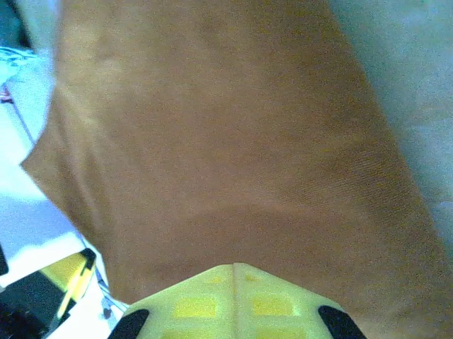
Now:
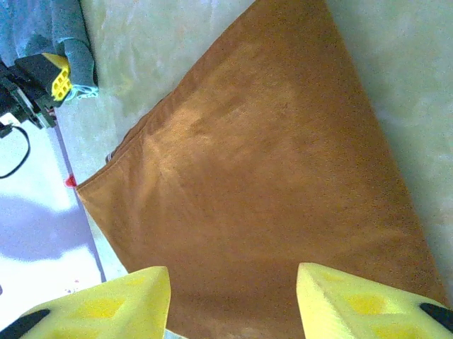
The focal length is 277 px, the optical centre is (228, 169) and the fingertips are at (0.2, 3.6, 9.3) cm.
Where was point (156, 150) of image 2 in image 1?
[70, 95]
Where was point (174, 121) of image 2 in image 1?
[73, 49]
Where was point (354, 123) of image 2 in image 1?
out of view
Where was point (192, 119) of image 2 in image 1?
[89, 38]
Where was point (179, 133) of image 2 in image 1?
[84, 65]
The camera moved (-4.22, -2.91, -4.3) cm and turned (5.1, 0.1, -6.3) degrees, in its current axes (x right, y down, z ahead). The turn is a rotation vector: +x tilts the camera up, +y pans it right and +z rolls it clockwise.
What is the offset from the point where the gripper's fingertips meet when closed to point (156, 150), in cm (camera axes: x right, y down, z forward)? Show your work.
In image 1: (70, 95)
Lens distortion: small
With the camera's turn undone = (70, 95) rotated by (-5.1, -0.1, 6.3) degrees = (80, 104)
Disparity in x = 80 − 156 = -76 px
Pixels from centre = 80 − 228 = -148 px
Depth = (focal length × move right − pixels from centre × move ahead) ÷ disparity = (277 × (-4.22) − (-148) × (-4.3)) ÷ (-76) = (-1168.94 − 636.4) ÷ (-76) = -1805.34 ÷ (-76) = 23.8 cm
Right of the camera = (x − centre x) × depth ÷ focal length = (156 − 228) × 23.8 ÷ 277 = -6.2 cm
Down from the camera = (y − centre y) × depth ÷ focal length = (150 − 169) × 23.8 ÷ 277 = -1.6 cm
Offset = (right, down, depth) − fingertips = (-6.2, -1.6, 23.8) − (0.2, 3.6, 9.3) = (-6.4, -5.2, 14.5) cm
Is that point where the fingertips would close? no
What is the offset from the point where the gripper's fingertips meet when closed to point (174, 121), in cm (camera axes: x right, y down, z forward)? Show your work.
In image 1: (73, 49)
Lens distortion: small
With the camera's turn undone = (73, 49) rotated by (-5.1, -0.1, 6.3) degrees = (90, 62)
Disparity in x = 90 − 174 = -84 px
Pixels from centre = 90 − 228 = -138 px
Depth = (focal length × move right − pixels from centre × move ahead) ÷ disparity = (277 × (-4.22) − (-138) × (-4.3)) ÷ (-84) = (-1168.94 − 593.4) ÷ (-84) = -1762.34 ÷ (-84) = 21.0 cm
Right of the camera = (x − centre x) × depth ÷ focal length = (174 − 228) × 21.0 ÷ 277 = -4.1 cm
Down from the camera = (y − centre y) × depth ÷ focal length = (121 − 169) × 21.0 ÷ 277 = -3.6 cm
Offset = (right, down, depth) − fingertips = (-4.1, -3.6, 21.0) − (0.2, 3.6, 9.3) = (-4.3, -7.2, 11.7) cm
Is that point where the fingertips would close? no
